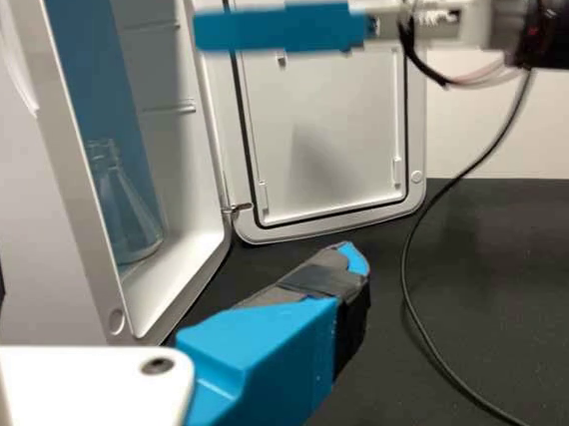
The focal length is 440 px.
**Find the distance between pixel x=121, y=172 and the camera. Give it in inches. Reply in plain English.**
Looking through the camera, pixel x=121, y=172 is about 19.3 in away.

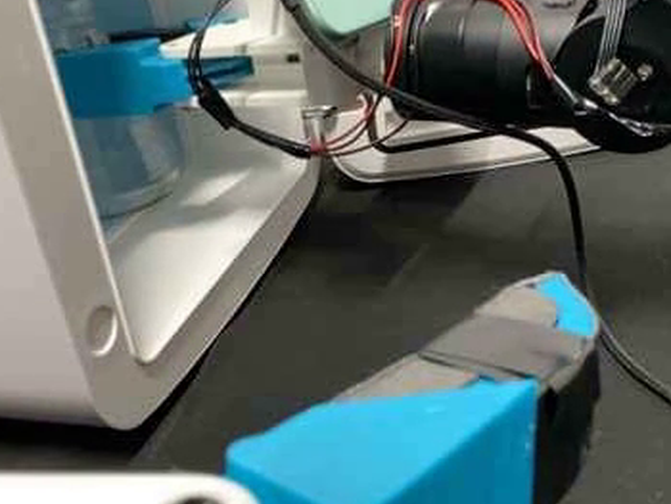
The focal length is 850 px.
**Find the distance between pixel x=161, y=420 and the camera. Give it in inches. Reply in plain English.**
Looking through the camera, pixel x=161, y=420 is about 14.6 in away.

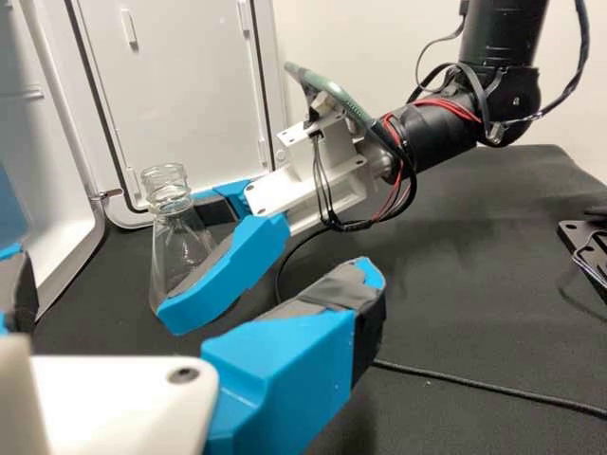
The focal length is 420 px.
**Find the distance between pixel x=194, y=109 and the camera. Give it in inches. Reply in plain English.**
Looking through the camera, pixel x=194, y=109 is about 21.6 in away.

